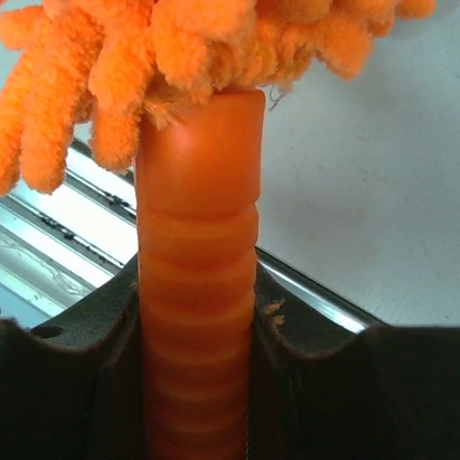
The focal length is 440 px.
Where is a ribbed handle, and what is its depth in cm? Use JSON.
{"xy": [198, 165], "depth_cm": 7.6}
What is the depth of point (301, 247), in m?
0.219
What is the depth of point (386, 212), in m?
0.211
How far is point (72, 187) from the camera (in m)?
0.236
